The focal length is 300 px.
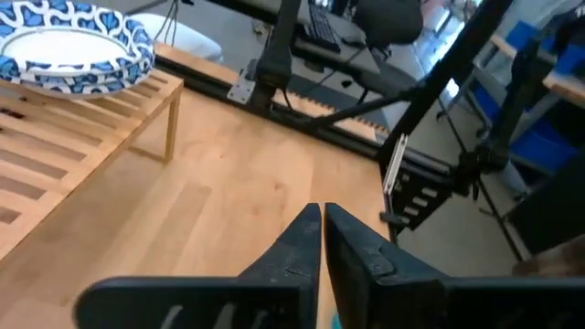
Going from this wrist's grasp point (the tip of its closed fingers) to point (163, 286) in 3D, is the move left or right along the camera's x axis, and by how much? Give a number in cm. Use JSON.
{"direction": "left", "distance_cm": 2.5}

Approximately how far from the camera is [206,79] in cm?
76.0

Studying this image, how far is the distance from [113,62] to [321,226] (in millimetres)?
342

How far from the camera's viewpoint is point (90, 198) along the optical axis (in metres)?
0.45

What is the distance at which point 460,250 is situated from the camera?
1.81 metres

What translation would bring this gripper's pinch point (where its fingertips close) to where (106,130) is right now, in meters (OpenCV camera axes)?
(-0.227, -0.062, 0.228)

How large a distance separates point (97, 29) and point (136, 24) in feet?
0.20

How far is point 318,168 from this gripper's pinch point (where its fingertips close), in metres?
0.59

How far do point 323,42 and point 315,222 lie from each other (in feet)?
3.56

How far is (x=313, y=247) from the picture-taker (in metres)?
0.07

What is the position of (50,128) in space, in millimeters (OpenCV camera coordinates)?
(-262, -42, 313)

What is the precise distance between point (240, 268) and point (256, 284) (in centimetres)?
46.4

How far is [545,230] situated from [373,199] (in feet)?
6.45

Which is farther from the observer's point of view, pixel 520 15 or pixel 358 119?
pixel 520 15

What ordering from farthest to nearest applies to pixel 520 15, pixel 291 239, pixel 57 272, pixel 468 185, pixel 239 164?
pixel 520 15 → pixel 468 185 → pixel 239 164 → pixel 57 272 → pixel 291 239

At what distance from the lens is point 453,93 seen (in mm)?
3181

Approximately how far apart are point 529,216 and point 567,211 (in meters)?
0.25

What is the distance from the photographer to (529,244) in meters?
2.00

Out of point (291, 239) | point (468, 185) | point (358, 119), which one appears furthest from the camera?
point (358, 119)

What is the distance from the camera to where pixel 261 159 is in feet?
2.15

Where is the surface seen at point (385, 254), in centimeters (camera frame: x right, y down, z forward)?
(2.0, 2.0, 6.7)

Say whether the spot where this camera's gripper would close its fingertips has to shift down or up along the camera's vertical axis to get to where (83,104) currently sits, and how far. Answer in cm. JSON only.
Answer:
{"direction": "up", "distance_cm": 9.4}

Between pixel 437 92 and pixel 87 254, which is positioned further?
pixel 437 92

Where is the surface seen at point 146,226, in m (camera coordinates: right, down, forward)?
(-0.231, 0.092, 0.457)

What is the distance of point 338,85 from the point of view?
139.7cm

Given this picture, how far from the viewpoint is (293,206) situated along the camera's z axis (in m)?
0.59

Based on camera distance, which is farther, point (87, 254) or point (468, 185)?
point (468, 185)
